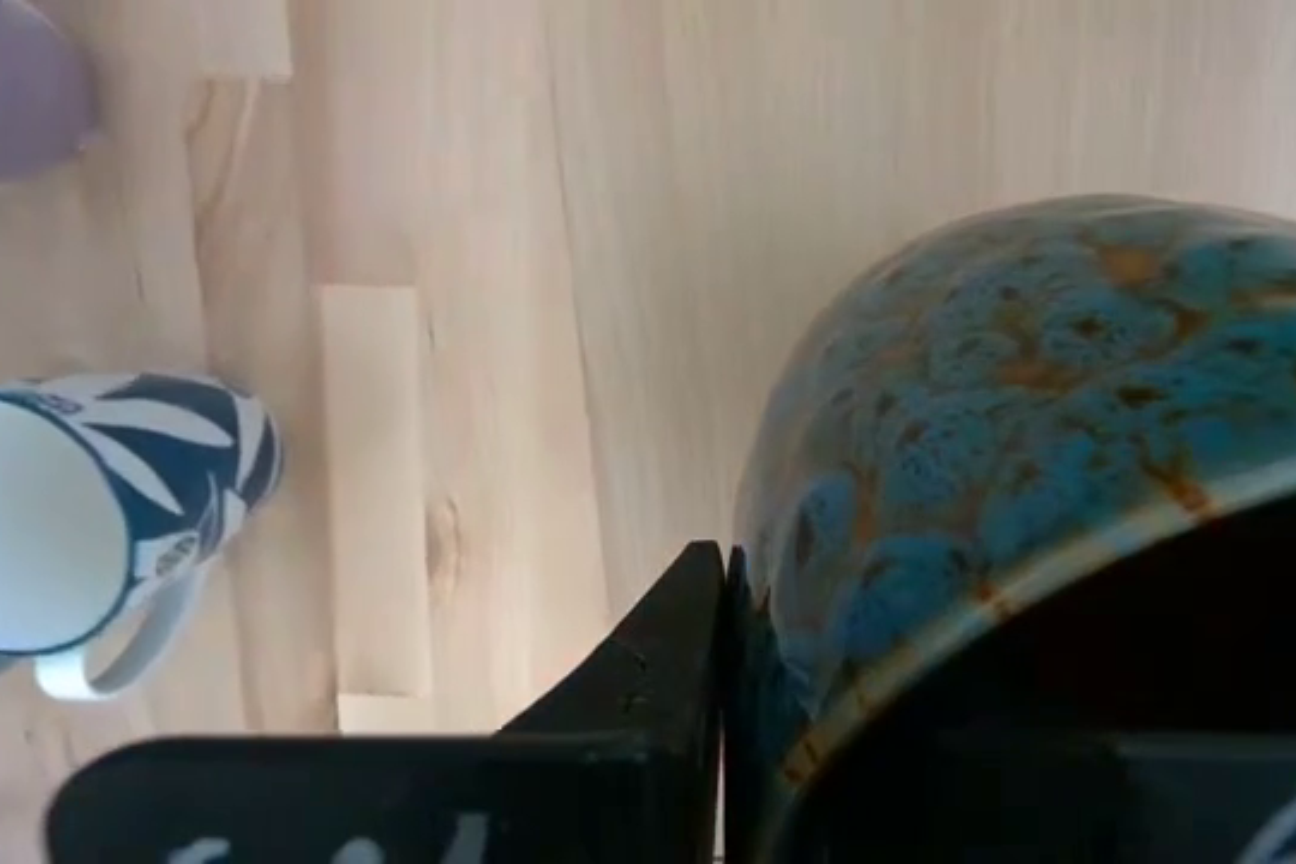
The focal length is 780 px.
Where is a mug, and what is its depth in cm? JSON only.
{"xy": [104, 471], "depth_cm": 22.9}
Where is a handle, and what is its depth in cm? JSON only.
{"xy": [66, 682], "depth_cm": 25.4}
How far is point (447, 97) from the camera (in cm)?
30.2
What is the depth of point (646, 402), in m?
0.33
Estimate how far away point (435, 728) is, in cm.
36.2
